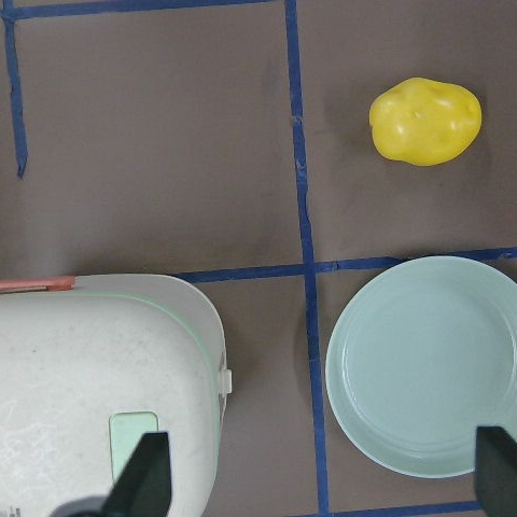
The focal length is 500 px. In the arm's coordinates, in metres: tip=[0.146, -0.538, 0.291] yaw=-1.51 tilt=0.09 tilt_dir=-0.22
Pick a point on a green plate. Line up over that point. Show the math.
Green plate: pixel (438, 350)
Where the gripper would land: (289, 313)
Gap right in the image ≈ 0.135 m
Gap up in the image ≈ -0.038 m
Image right, in the arm's axes = (cos(yaw), sin(yaw)) = (cos(-1.51), sin(-1.51)) = (0.061, -0.998)
Image up, in the arm's axes = (-sin(yaw), cos(yaw)) = (0.998, 0.061)
Move = gap right × image right + gap up × image up = 0.135 × (0.061, -0.998) + (-0.038) × (0.998, 0.061) = (-0.030, -0.137) m
Goal = tip + move = (0.146, -0.538) + (-0.030, -0.137) = (0.116, -0.675) m
Distance to move = √((-0.030)² + (-0.137)²) = 0.140 m
Lined up before the move (within 0.02 m)? 0.140 ≥ 0.02, so no
